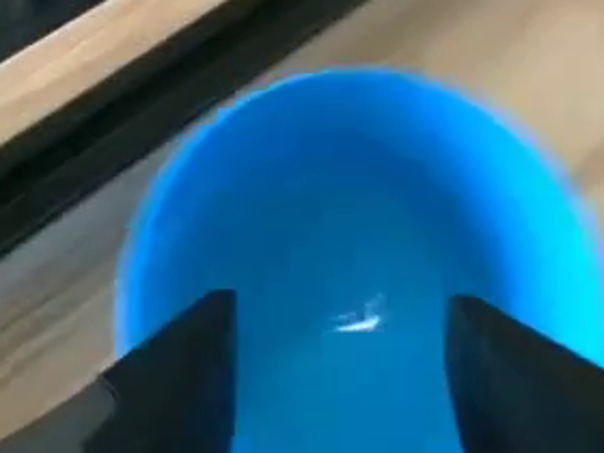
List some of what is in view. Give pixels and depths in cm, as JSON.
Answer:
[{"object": "blue bowl", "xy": [363, 277], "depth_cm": 17.9}]

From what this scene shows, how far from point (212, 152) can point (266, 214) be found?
30 millimetres

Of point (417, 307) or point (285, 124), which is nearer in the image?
point (285, 124)

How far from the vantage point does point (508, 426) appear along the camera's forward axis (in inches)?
3.32

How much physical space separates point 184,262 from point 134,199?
3.6 cm

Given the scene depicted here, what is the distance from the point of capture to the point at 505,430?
85mm

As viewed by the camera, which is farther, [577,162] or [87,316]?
[577,162]

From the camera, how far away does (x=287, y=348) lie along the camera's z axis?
0.564 ft

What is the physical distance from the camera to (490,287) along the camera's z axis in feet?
0.558

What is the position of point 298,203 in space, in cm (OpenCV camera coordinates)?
(-0.1, -0.5, 16.7)

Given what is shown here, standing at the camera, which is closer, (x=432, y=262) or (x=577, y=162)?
(x=432, y=262)

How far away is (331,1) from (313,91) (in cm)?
6.2

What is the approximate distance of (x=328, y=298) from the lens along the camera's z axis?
176 millimetres

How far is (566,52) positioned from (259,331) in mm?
132

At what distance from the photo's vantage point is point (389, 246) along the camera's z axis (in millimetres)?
178

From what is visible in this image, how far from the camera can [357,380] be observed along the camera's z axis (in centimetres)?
17.5

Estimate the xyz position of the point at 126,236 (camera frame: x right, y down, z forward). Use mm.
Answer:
(-43, 2, 172)

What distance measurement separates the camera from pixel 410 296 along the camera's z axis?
0.590 feet
